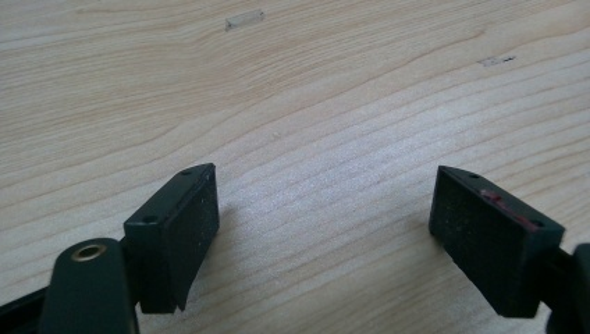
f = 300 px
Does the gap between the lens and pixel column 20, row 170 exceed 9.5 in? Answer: Nope.
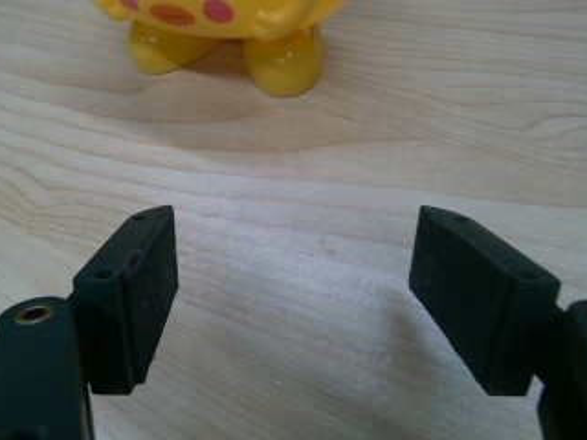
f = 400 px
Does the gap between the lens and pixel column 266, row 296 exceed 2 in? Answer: Yep.
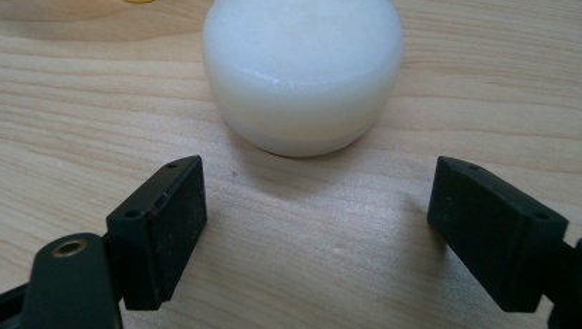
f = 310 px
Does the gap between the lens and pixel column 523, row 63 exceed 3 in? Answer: Yep.
